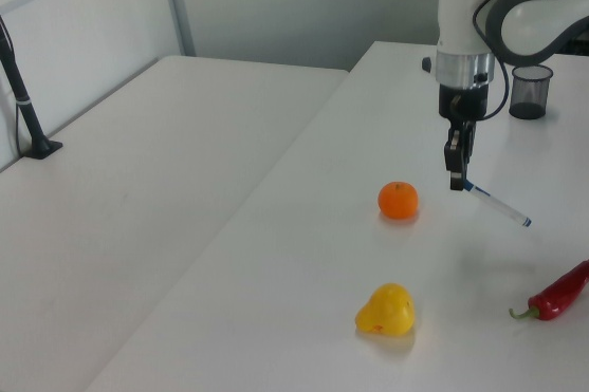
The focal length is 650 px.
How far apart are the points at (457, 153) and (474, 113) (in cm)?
6.6
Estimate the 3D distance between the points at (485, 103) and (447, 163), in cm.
10.8
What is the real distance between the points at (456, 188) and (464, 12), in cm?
28.6
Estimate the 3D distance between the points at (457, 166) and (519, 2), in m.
0.287
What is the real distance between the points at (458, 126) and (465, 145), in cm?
4.5
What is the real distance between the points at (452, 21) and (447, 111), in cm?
13.7
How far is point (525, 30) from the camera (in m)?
0.810
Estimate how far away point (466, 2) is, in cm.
89.8
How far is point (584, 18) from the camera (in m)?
0.801
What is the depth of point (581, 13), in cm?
79.8
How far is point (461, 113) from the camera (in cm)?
97.9
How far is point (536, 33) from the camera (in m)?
0.809
